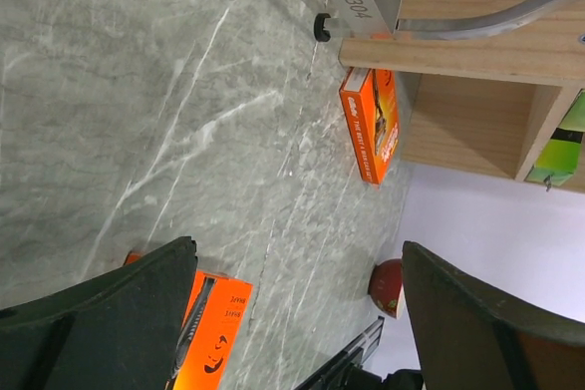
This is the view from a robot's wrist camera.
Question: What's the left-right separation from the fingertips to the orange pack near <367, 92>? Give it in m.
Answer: Close to 0.060 meters to the right.

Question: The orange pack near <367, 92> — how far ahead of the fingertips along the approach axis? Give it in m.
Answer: That'd be 0.277 meters.

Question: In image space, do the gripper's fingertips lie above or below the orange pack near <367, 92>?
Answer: The gripper's fingertips appear below the orange pack near <367, 92> in the picture.

